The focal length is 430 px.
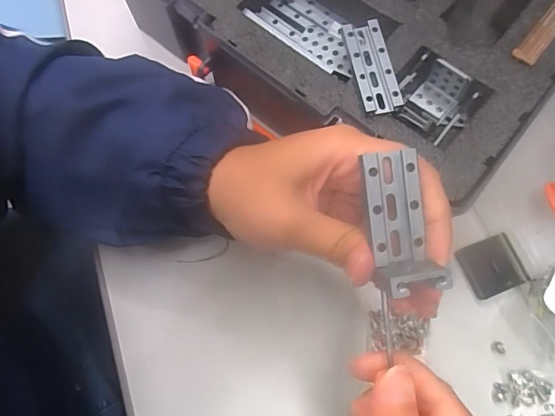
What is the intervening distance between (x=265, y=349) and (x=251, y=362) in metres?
0.013

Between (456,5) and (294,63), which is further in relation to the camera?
(456,5)

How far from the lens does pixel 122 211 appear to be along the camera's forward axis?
248 mm

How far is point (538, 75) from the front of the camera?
0.878ft

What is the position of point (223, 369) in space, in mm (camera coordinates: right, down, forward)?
(-35, 107, 283)

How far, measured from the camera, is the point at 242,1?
293 mm

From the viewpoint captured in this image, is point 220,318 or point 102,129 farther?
point 220,318

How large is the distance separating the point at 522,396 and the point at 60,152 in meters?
0.327

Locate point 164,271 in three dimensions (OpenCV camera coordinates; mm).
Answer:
(-79, 44, 298)

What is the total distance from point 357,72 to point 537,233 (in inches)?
7.10

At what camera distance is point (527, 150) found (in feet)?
1.112

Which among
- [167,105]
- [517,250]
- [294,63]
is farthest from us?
[517,250]

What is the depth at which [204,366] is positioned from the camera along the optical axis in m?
0.283

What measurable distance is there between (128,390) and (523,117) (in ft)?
0.980

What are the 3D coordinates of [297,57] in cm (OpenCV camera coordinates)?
(1.3, -9.7, 27.7)

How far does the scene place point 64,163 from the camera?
0.257 meters

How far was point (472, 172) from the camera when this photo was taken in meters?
0.251

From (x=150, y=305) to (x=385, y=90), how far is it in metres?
0.208

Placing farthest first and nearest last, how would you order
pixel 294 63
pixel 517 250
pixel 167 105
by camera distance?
pixel 517 250 > pixel 294 63 > pixel 167 105

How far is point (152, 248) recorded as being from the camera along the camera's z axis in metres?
0.301

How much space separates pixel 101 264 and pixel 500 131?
269 mm

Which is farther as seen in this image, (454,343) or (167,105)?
(454,343)

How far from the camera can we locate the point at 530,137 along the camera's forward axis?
0.342m
